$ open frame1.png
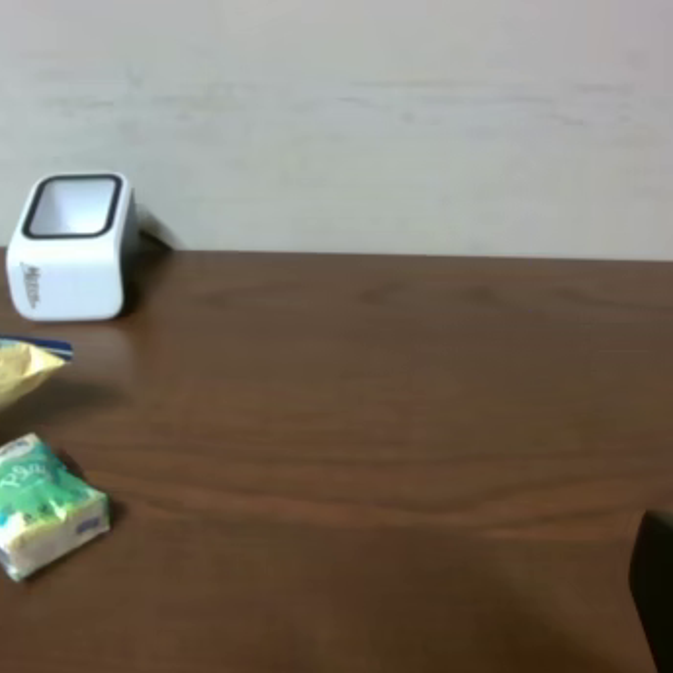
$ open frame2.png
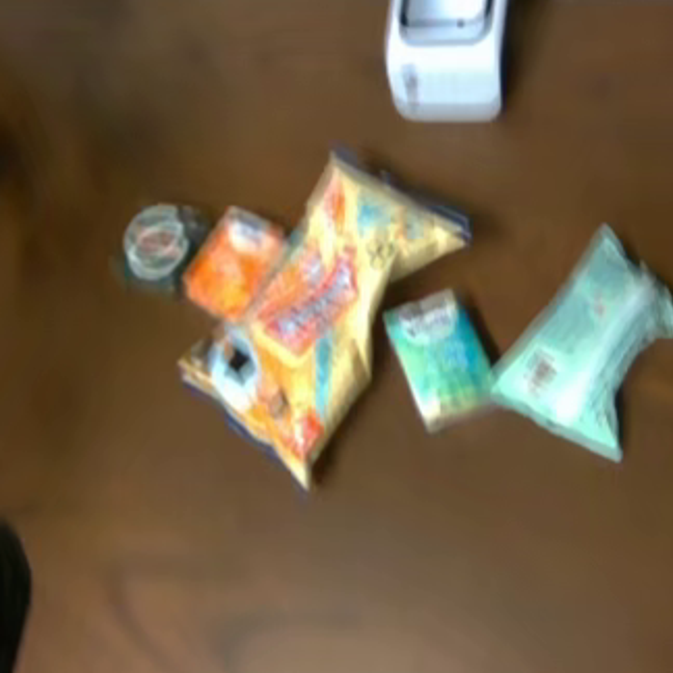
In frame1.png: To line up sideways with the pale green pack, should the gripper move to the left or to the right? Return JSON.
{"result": "left"}
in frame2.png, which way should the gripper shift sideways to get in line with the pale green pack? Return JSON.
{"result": "right"}
